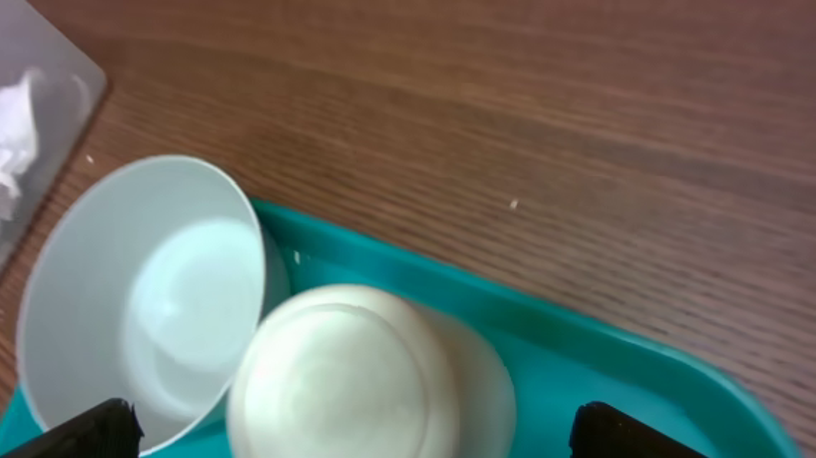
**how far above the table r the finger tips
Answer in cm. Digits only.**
9.3

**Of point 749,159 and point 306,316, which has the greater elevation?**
point 306,316

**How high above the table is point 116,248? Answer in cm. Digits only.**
2.8

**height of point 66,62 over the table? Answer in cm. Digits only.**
3.0

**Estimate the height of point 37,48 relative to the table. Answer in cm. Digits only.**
4.7

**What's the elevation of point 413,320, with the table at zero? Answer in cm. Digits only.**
8.5

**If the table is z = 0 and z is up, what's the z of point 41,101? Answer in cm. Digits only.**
3.3

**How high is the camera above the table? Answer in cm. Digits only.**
18.8

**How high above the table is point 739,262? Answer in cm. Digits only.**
0.0

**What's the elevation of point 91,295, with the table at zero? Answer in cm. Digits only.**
2.9

